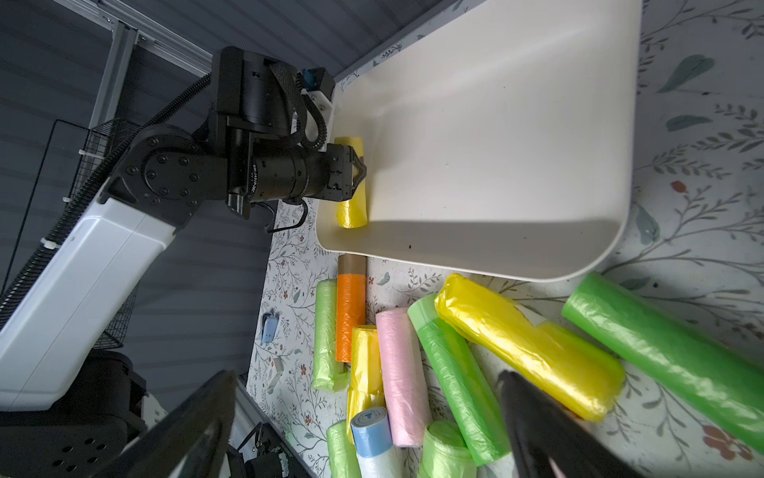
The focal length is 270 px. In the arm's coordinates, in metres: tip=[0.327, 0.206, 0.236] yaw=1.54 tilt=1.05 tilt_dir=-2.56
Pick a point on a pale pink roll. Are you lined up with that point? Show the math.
Pale pink roll: at (404, 384)
Spot straight below the gripper: (532, 357)
Offset right in the image ≈ -0.135 m
Offset up in the image ≈ -0.033 m
Image right, in the arm's axes = (cos(yaw), sin(yaw)) = (cos(1.54), sin(1.54)) = (0.031, 1.000)
Image up, in the arm's axes = (-sin(yaw), cos(yaw)) = (-1.000, 0.031)
Move = offset right · image right + offset up · image up = -0.135 · (0.031, 1.000) + (-0.033) · (-1.000, 0.031) = (0.029, -0.136) m
New position = tip + move = (0.327, 0.206) + (0.029, -0.136) = (0.356, 0.070) m
Length of the move = √(0.029² + (-0.136)²) = 0.139 m
Lined up (within 0.02 m)? 0.139 ≥ 0.02, so no
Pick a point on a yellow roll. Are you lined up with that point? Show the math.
Yellow roll: at (574, 371)
Spot straight below the gripper: (532, 357)
Offset right in the image ≈ 0.026 m
Offset up in the image ≈ -0.007 m
Image right, in the arm's axes = (cos(yaw), sin(yaw)) = (cos(1.54), sin(1.54)) = (0.031, 1.000)
Image up, in the arm's axes = (-sin(yaw), cos(yaw)) = (-1.000, 0.031)
Move = offset right · image right + offset up · image up = 0.026 · (0.031, 1.000) + (-0.007) · (-1.000, 0.031) = (0.008, 0.026) m
New position = tip + move = (0.327, 0.206) + (0.008, 0.026) = (0.335, 0.232) m
Length of the move = √(0.008² + 0.026²) = 0.027 m
Lined up (within 0.02 m)? 0.027 ≥ 0.02, so no
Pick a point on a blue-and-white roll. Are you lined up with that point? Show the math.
Blue-and-white roll: at (375, 450)
Spot straight below the gripper: (532, 357)
Offset right in the image ≈ -0.164 m
Offset up in the image ≈ -0.095 m
Image right, in the arm's axes = (cos(yaw), sin(yaw)) = (cos(1.54), sin(1.54)) = (0.031, 1.000)
Image up, in the arm's axes = (-sin(yaw), cos(yaw)) = (-1.000, 0.031)
Move = offset right · image right + offset up · image up = -0.164 · (0.031, 1.000) + (-0.095) · (-1.000, 0.031) = (0.090, -0.167) m
New position = tip + move = (0.327, 0.206) + (0.090, -0.167) = (0.417, 0.039) m
Length of the move = √(0.090² + (-0.167)²) = 0.190 m
Lined up (within 0.02 m)? 0.190 ≥ 0.02, so no
